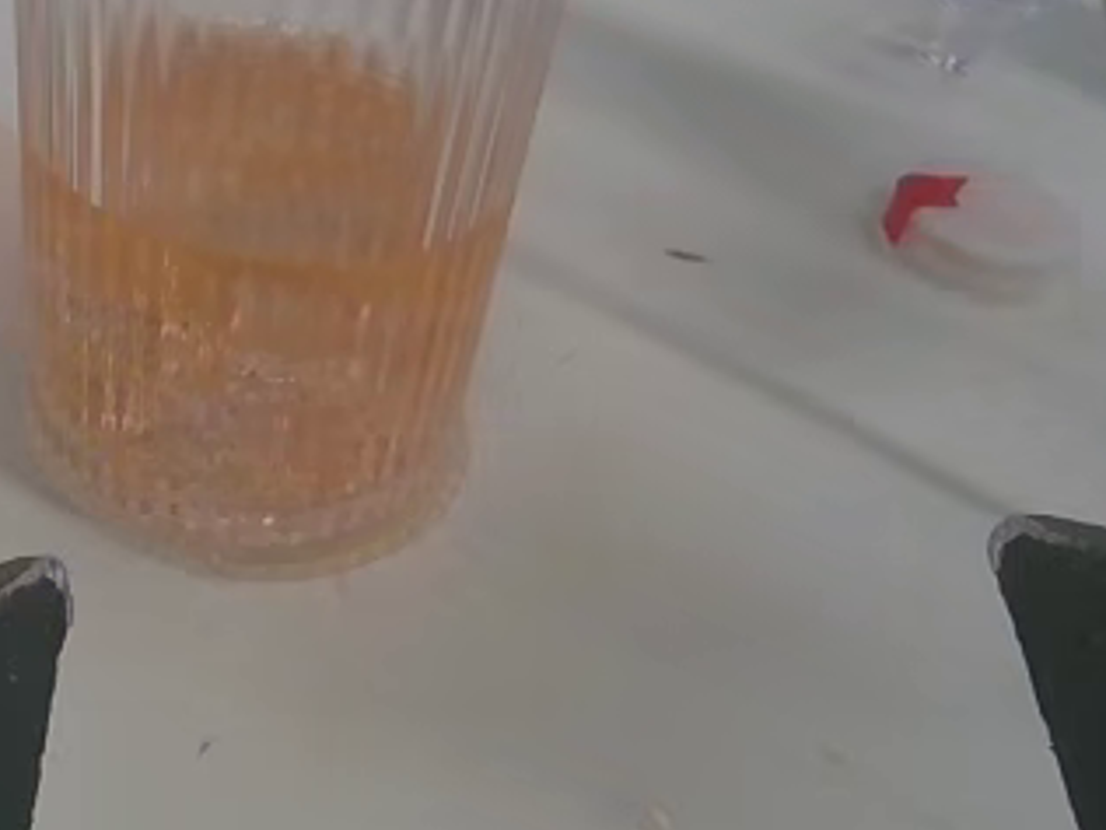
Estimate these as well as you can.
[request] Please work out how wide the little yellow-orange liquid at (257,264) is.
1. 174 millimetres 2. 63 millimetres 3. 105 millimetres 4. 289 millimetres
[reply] 2.
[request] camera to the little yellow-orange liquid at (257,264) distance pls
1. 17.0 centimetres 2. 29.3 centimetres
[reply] 1.
